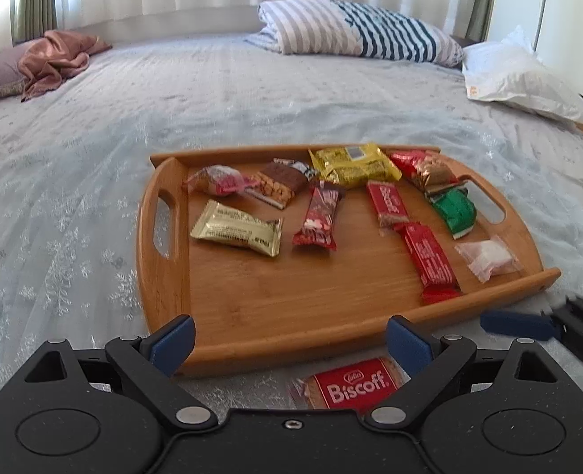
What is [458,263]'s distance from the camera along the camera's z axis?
0.273m

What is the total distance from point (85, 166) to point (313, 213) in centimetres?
28.0

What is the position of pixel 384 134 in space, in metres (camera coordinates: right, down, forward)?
(0.145, -0.161, 0.491)

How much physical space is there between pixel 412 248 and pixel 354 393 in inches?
5.45

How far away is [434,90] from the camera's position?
2.765 ft

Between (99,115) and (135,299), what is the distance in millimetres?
456

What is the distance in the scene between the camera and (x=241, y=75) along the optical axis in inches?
28.57

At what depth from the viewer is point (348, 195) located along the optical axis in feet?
1.111

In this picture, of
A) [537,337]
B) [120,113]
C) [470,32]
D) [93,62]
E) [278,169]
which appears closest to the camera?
[537,337]

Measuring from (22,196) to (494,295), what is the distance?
488 mm

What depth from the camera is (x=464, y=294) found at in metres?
0.238

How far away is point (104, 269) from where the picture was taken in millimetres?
240

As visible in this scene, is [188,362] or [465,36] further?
[465,36]

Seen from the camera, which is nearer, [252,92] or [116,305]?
[116,305]

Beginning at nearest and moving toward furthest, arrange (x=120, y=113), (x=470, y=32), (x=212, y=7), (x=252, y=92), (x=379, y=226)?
(x=379, y=226)
(x=120, y=113)
(x=252, y=92)
(x=212, y=7)
(x=470, y=32)

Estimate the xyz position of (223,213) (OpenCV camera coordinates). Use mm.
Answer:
(-59, -20, 281)

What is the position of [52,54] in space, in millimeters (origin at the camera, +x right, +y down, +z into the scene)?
(-831, -635, 797)

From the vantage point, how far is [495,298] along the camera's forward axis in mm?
225

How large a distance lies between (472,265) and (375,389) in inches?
5.98

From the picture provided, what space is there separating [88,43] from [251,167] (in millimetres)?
1253

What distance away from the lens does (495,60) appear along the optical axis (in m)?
0.948

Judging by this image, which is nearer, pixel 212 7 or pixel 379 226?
pixel 379 226

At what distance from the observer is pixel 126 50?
1079 millimetres
